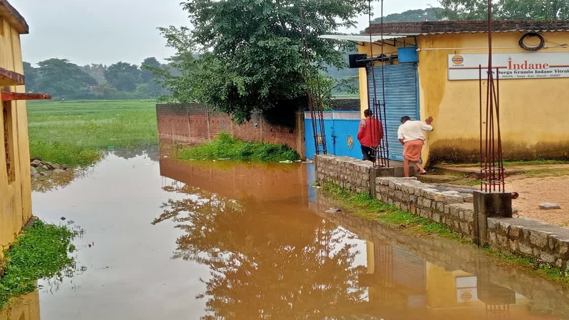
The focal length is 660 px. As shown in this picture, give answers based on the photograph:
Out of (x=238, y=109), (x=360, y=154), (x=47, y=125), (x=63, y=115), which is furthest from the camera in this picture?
(x=63, y=115)

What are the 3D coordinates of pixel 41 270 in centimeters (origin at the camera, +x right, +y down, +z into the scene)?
(-308, 140, 843)

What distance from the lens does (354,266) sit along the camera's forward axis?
8.46 m

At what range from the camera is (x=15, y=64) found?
1110 cm

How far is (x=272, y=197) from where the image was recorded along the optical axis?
14.4m

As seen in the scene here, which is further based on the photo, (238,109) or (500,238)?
(238,109)

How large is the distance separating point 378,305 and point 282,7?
1537 cm

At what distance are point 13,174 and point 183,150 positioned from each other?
1780 centimetres

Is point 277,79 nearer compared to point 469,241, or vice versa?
point 469,241

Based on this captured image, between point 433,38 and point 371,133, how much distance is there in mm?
2469

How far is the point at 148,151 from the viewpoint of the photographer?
3080 cm

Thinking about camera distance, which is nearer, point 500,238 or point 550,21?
point 500,238

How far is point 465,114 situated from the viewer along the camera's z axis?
569 inches

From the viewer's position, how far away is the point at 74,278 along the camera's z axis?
323 inches

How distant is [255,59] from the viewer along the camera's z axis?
20.4m

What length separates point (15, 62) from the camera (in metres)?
11.2

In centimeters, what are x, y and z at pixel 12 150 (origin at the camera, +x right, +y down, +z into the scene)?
(-423, -15, 1032)

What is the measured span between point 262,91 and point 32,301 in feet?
45.9

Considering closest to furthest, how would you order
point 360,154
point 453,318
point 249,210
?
point 453,318
point 249,210
point 360,154

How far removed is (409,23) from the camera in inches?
570

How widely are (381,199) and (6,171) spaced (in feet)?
21.1

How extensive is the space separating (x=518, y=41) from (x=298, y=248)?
795 cm

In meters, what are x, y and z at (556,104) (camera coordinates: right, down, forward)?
(6.05, -1.25, 14.74)
